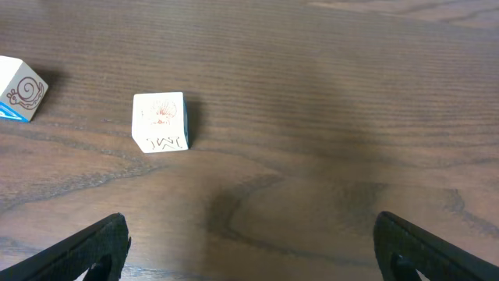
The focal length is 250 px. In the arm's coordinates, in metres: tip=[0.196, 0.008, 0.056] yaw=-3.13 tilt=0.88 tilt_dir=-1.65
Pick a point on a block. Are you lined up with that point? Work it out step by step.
Block: pixel (23, 87)
Spot straight below the gripper: (235, 243)
Error right in the image ~ -0.139 m
Error up in the image ~ 0.089 m
Image right, in the arm's axes = (cos(yaw), sin(yaw)) = (cos(-3.13), sin(-3.13)) = (-1.000, -0.012)
Image up, in the arm's axes = (-sin(yaw), cos(yaw)) = (0.012, -1.000)
Move = error right * image right + error up * image up = -0.139 * (-1.000, -0.012) + 0.089 * (0.012, -1.000) = (0.140, -0.087) m
Goal = tip + move = (0.196, 0.008) + (0.140, -0.087) = (0.336, -0.079) m
Distance to move = sqrt(0.140**2 + (-0.087)**2) = 0.165 m
Lined up (within 0.02 m)? 0.165 >= 0.02, so no
